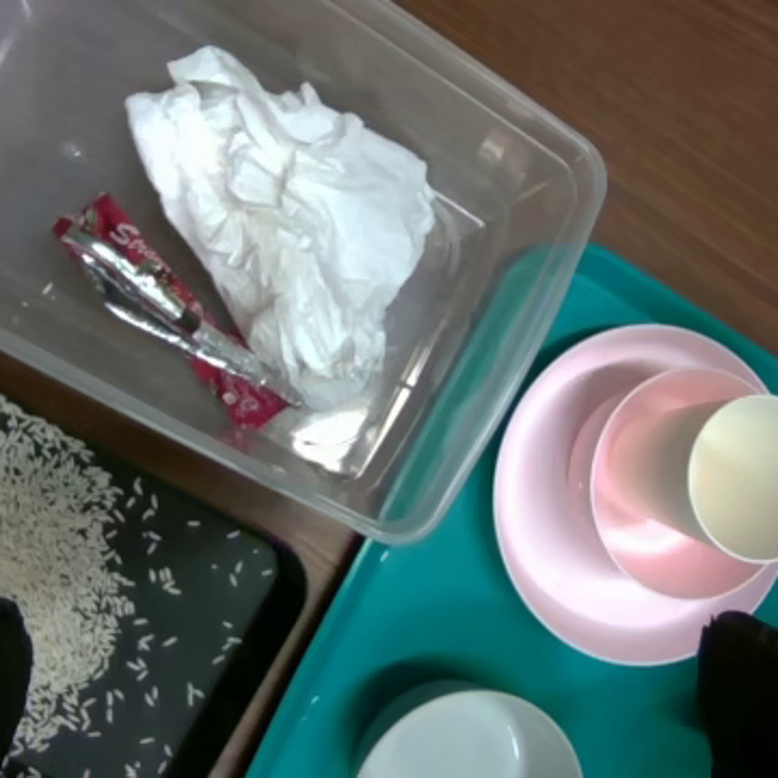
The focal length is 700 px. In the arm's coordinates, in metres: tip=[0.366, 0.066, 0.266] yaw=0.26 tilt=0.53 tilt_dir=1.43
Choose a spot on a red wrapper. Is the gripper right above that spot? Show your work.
Red wrapper: at (251, 403)
Spot straight below the gripper: (262, 491)
Offset right in the image ≈ 0.000 m
Offset up in the image ≈ 0.034 m
Image right, in the arm's axes = (cos(yaw), sin(yaw)) = (cos(0.26), sin(0.26)) = (0.966, 0.257)
Image up, in the arm's axes = (-sin(yaw), cos(yaw)) = (-0.257, 0.966)
Move = offset right × image right + offset up × image up = 0.000 × (0.966, 0.257) + 0.034 × (-0.257, 0.966) = (-0.009, 0.033) m
Target = tip + move = (0.366, 0.066) + (-0.009, 0.033) = (0.357, 0.099) m
Distance to move = √((-0.009)² + 0.033²) = 0.034 m
Lined up (within 0.02 m)? 0.034 ≥ 0.02, so no
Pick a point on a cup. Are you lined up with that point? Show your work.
Cup: at (722, 472)
Spot straight below the gripper: (262, 491)
Offset right in the image ≈ 0.212 m
Offset up in the image ≈ 0.005 m
Image right, in the arm's axes = (cos(yaw), sin(yaw)) = (cos(0.26), sin(0.26)) = (0.966, 0.257)
Image up, in the arm's axes = (-sin(yaw), cos(yaw)) = (-0.257, 0.966)
Move = offset right × image right + offset up × image up = 0.212 × (0.966, 0.257) + 0.005 × (-0.257, 0.966) = (0.204, 0.059) m
Target = tip + move = (0.366, 0.066) + (0.204, 0.059) = (0.570, 0.125) m
Distance to move = √(0.204² + 0.059²) = 0.212 m
Lined up (within 0.02 m)? 0.212 ≥ 0.02, so no
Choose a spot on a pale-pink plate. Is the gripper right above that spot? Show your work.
Pale-pink plate: at (627, 625)
Spot straight below the gripper: (262, 491)
Offset right in the image ≈ 0.211 m
Offset up in the image ≈ -0.088 m
Image right, in the arm's axes = (cos(yaw), sin(yaw)) = (cos(0.26), sin(0.26)) = (0.966, 0.257)
Image up, in the arm's axes = (-sin(yaw), cos(yaw)) = (-0.257, 0.966)
Move = offset right × image right + offset up × image up = 0.211 × (0.966, 0.257) + (-0.088) × (-0.257, 0.966) = (0.226, -0.031) m
Target = tip + move = (0.366, 0.066) + (0.226, -0.031) = (0.592, 0.035) m
Distance to move = √(0.226² + (-0.031)²) = 0.228 m
Lined up (within 0.02 m)? 0.228 ≥ 0.02, so no
